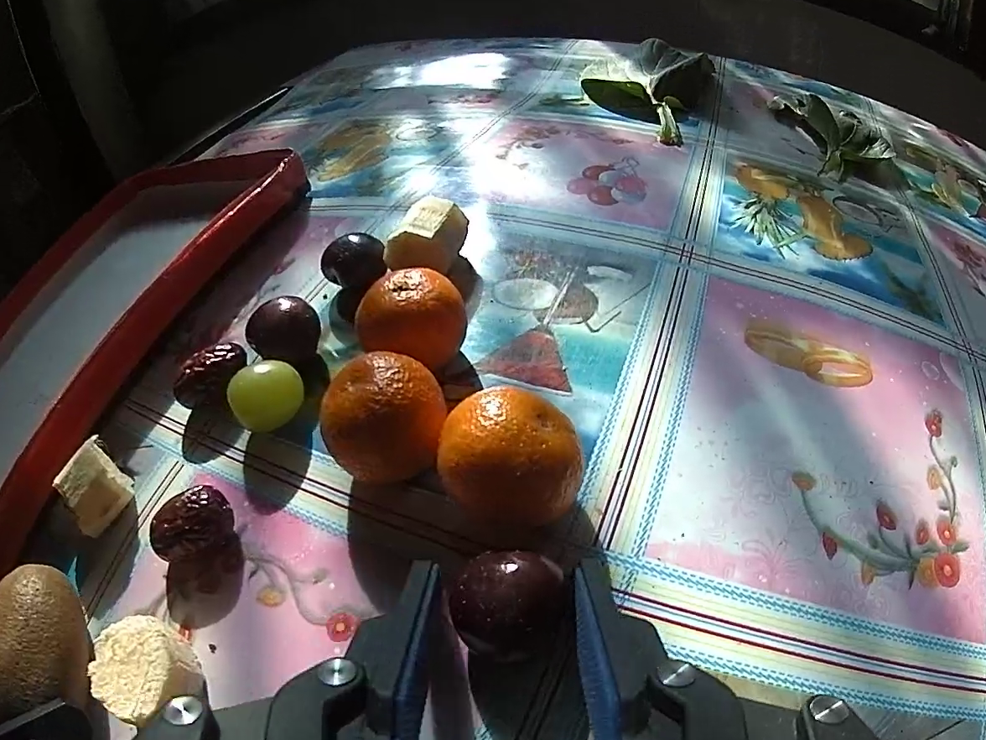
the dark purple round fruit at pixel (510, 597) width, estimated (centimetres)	2.6
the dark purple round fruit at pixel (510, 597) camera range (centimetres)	10.5
